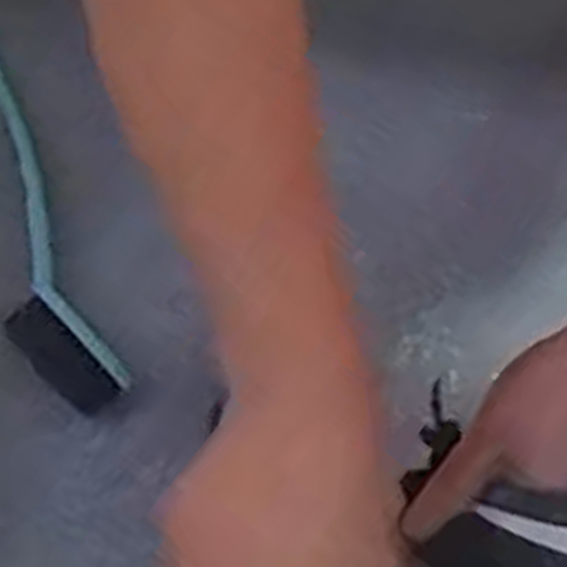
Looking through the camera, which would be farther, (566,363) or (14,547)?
(14,547)

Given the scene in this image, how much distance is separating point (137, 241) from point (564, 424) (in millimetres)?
302

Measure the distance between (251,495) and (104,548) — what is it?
204 mm

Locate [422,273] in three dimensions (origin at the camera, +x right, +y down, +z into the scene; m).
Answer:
(0.080, -0.006, 0.664)

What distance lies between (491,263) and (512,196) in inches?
1.61

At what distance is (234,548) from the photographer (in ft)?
1.372

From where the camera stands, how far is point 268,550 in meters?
0.419

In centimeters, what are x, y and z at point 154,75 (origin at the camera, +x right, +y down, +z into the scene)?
(-3.9, -6.3, 33.9)

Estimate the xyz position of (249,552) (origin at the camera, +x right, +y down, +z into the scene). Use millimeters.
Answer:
(-12, 96, 418)

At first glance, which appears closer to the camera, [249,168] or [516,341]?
[249,168]

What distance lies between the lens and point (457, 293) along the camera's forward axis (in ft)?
2.174

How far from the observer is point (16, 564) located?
591 millimetres

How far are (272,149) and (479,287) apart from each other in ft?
1.063

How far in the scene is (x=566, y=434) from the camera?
461 mm

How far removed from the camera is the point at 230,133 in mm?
353

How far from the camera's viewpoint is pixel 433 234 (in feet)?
2.170

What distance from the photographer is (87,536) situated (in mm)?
602

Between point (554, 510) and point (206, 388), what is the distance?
242 mm

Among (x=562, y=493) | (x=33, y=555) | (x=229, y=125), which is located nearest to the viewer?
(x=229, y=125)

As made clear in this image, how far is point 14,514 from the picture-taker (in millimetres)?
603

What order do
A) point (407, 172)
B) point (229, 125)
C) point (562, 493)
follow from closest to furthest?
1. point (229, 125)
2. point (562, 493)
3. point (407, 172)

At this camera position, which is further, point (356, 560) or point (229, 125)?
point (356, 560)

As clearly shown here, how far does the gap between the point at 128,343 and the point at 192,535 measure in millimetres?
235
